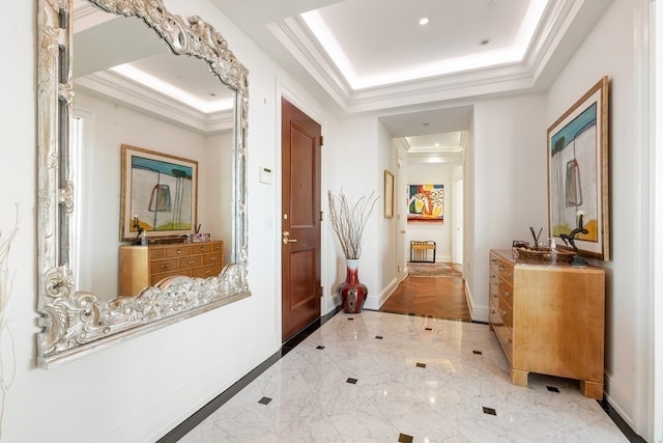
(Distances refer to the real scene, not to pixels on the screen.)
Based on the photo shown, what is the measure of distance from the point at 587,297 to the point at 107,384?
2778 millimetres

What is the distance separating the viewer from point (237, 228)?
7.14ft

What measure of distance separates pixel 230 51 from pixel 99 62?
0.96 meters

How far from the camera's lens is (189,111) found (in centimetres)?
190

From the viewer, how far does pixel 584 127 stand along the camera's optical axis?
2.18 m

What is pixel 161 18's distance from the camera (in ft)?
5.19

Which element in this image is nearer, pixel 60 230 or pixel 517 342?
pixel 60 230

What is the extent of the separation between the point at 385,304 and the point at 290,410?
8.30 ft

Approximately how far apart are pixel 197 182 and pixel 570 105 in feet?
10.2

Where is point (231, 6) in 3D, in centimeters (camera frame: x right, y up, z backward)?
(-68, 145, -200)

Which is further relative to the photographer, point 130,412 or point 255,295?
point 255,295

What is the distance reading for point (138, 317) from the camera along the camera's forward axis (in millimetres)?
1484

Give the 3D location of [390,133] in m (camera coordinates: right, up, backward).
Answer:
(0.93, 1.40, -4.69)

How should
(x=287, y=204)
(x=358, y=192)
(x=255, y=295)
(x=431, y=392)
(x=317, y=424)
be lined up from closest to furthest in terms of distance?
(x=317, y=424) < (x=431, y=392) < (x=255, y=295) < (x=287, y=204) < (x=358, y=192)

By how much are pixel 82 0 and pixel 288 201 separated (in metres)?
1.96

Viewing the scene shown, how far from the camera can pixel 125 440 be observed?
1423mm

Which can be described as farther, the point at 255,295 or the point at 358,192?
the point at 358,192

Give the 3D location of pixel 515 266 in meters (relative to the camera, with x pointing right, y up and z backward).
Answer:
(1.30, -0.31, -2.09)

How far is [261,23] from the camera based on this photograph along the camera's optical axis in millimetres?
2156

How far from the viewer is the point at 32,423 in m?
1.11

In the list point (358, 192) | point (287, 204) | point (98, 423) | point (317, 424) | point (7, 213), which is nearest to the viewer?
point (7, 213)

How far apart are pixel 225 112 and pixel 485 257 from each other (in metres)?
3.14

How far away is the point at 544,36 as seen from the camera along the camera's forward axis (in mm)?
2469
